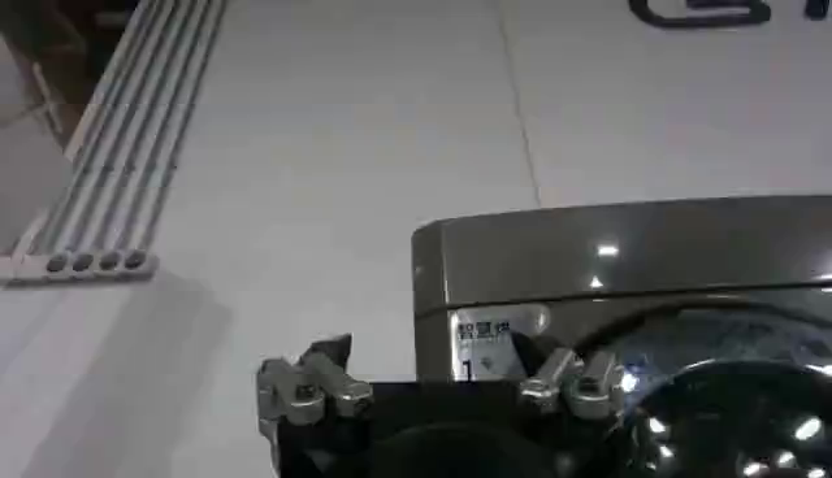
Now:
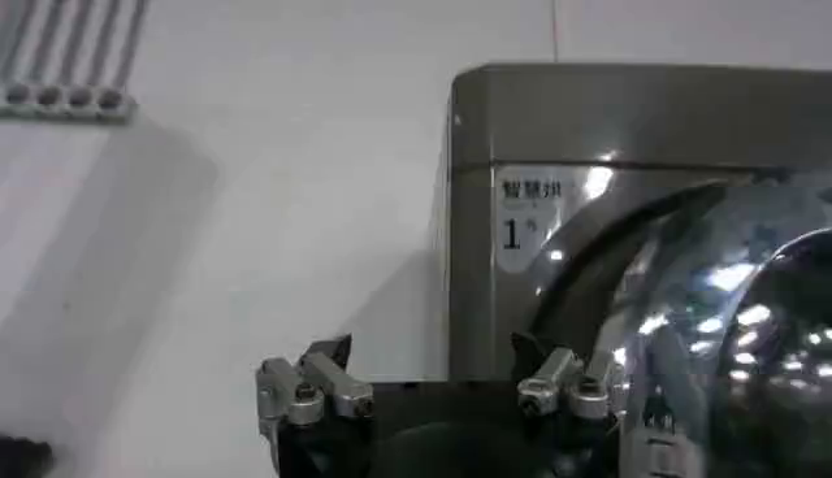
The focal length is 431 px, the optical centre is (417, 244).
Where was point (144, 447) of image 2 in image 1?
out of view
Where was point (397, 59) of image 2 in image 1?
[389, 197]
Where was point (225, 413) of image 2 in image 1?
out of view
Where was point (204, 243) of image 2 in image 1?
[213, 388]
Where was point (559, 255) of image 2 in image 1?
hidden
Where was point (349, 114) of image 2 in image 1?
[348, 251]
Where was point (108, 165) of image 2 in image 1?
[128, 319]
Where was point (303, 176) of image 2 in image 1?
[307, 312]
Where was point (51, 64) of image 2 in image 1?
[86, 235]
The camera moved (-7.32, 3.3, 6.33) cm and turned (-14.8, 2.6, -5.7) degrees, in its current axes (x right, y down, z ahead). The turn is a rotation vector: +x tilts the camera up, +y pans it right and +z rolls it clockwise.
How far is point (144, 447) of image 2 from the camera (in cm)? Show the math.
In image 1: out of view, so can't triangulate
Depth by eye ≈ 111.7 cm
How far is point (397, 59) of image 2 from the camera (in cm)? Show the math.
In image 1: (389, 197)
Lens distortion: small
With the camera's turn undone = (389, 197) rotated by (14.8, -2.6, 5.7) degrees = (378, 74)
Parallax in x = 378 − 397 = -19 px
Pixels from centre = 378 − 417 = -39 px
Depth = (focal length × move right − pixels from centre × move ahead) / parallax = (431 × (-7.32) − (-39) × 6.33) / (-19) = (-3154.92 − (-246.87)) / (-19) = -2908.05 / (-19) = 153.1 cm
